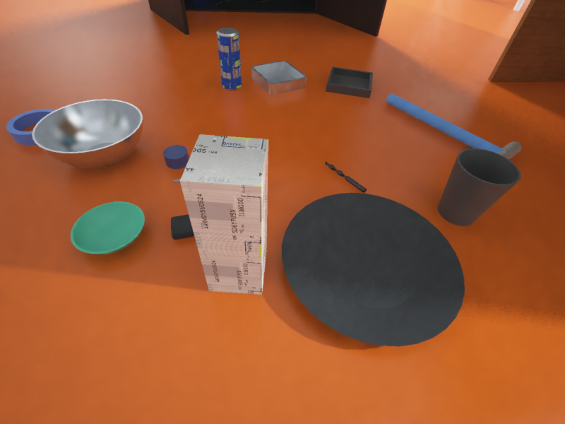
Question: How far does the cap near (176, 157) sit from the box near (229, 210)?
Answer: 325 millimetres

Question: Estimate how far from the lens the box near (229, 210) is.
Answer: 287 millimetres

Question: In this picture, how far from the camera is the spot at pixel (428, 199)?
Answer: 550 millimetres

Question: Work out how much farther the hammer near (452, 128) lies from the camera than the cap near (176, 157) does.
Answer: 120 millimetres

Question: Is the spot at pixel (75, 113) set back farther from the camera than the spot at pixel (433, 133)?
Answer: no

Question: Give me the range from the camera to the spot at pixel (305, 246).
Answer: 452 millimetres

